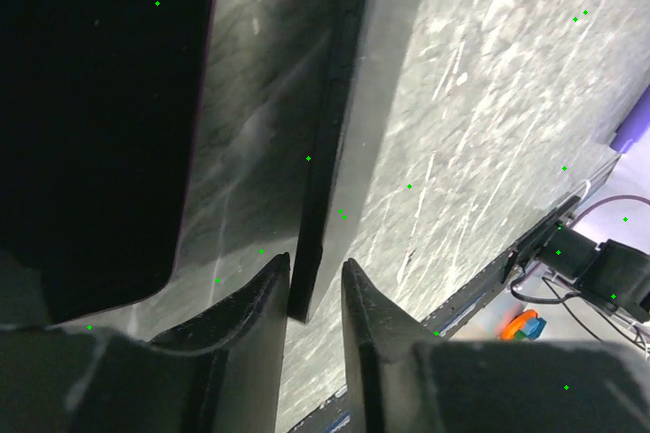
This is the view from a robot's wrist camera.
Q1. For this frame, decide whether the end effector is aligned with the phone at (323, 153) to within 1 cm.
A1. nope

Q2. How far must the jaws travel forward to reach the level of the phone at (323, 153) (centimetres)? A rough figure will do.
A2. around 2 cm

